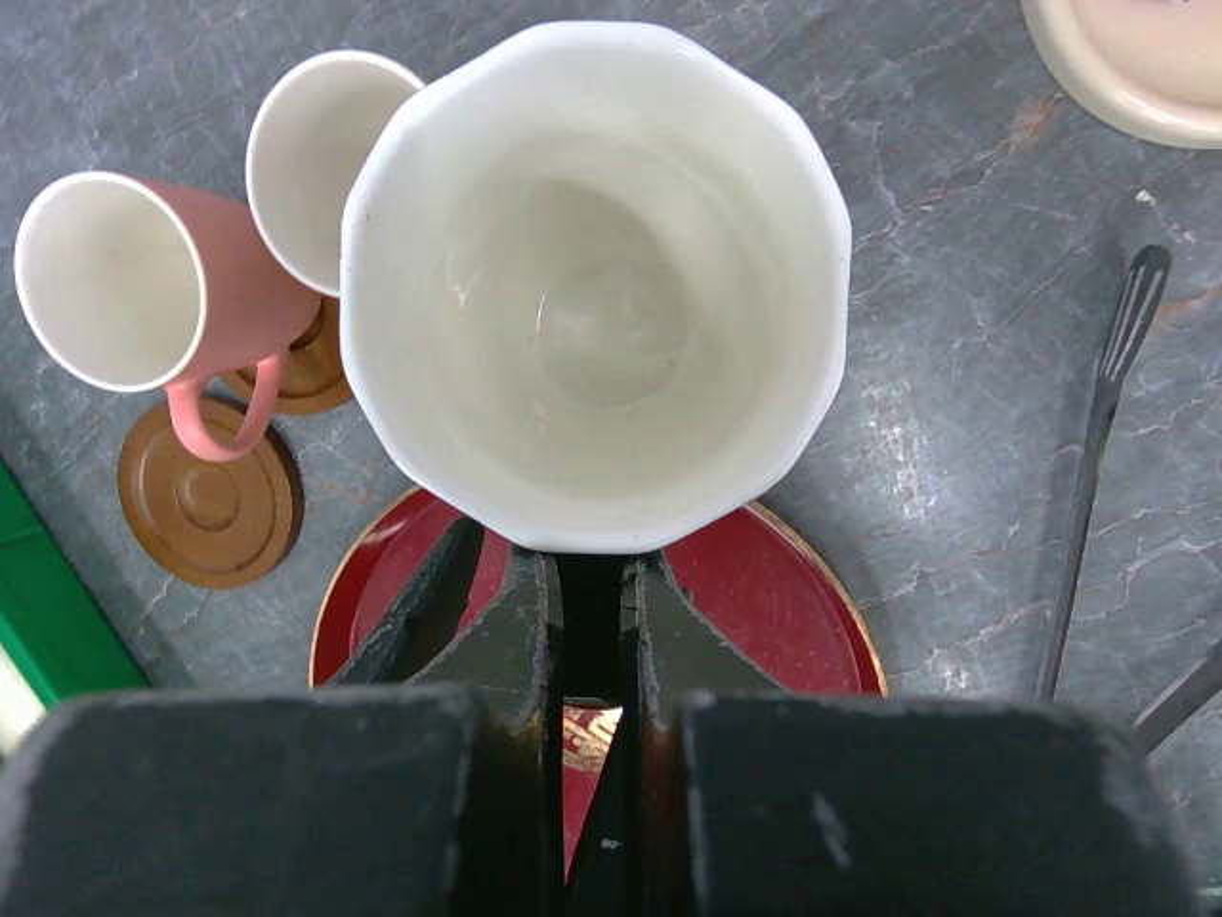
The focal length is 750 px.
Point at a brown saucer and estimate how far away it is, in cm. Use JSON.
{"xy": [218, 524], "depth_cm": 41.6}
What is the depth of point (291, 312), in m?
0.346
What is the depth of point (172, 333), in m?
0.319
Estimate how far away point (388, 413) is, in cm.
11.6
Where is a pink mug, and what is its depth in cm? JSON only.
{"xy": [149, 281], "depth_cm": 32.1}
